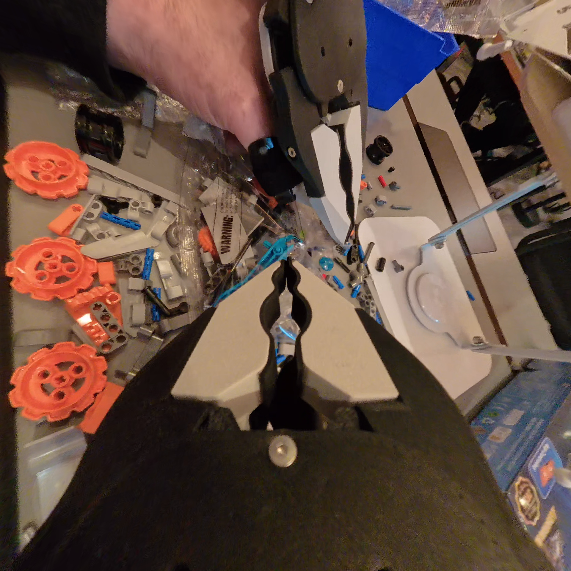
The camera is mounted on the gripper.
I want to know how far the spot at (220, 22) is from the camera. 127 millimetres.
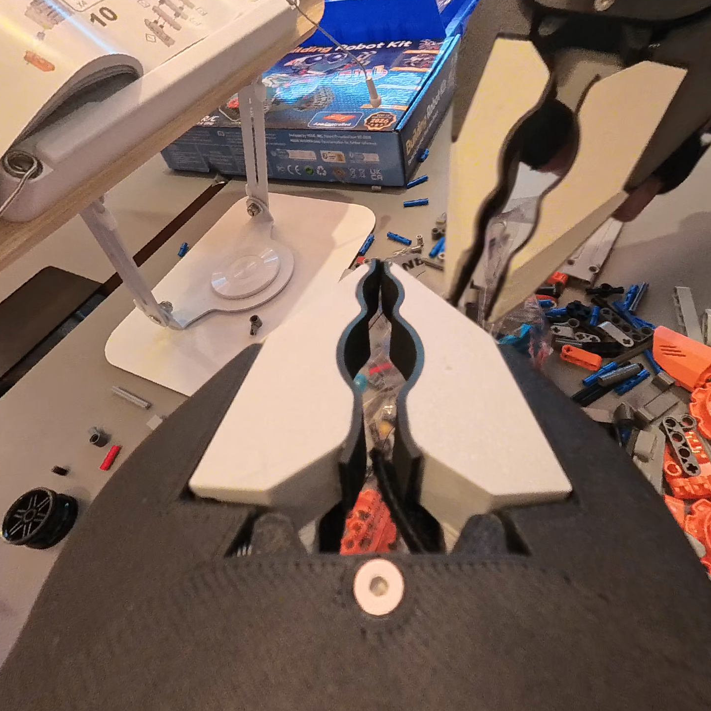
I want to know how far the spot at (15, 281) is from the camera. 439 millimetres.
